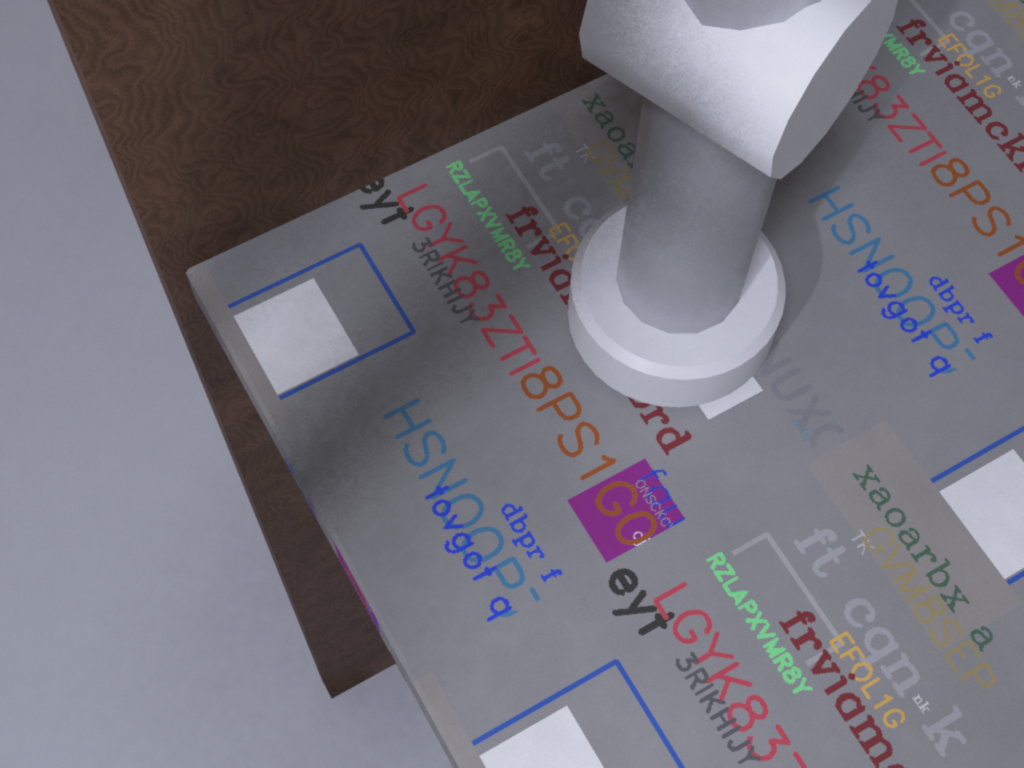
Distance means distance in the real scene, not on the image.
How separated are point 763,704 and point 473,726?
4.51 inches

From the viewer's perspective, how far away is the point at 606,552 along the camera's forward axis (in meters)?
0.610

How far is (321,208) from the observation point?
68.1 centimetres

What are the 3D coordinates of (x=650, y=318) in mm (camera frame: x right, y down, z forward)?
(57, -27, 611)

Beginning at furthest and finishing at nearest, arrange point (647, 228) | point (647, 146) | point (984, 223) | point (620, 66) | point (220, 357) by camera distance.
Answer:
point (220, 357) > point (984, 223) > point (647, 228) > point (647, 146) > point (620, 66)

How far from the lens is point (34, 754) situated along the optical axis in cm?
133.2

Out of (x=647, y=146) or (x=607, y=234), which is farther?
(x=607, y=234)

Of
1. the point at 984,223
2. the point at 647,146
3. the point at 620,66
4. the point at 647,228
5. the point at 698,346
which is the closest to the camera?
the point at 620,66

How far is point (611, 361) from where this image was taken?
619 millimetres

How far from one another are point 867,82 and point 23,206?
111.3 centimetres

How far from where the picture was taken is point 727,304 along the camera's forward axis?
0.604m

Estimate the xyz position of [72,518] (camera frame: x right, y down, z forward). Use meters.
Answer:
(-0.425, 0.130, 1.430)

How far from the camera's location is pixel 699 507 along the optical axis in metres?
0.619

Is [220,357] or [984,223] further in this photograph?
[220,357]

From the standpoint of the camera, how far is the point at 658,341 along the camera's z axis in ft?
2.013

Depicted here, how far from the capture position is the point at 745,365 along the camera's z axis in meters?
0.618

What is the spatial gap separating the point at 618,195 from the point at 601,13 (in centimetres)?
22.3

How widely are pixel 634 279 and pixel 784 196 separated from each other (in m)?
0.126

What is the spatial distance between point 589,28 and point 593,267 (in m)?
0.169

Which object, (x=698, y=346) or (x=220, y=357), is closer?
(x=698, y=346)

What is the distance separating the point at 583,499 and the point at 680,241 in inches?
4.98

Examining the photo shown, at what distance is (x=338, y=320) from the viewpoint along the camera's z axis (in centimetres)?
65.5

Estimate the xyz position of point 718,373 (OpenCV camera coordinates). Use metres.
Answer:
(0.085, -0.004, 0.611)
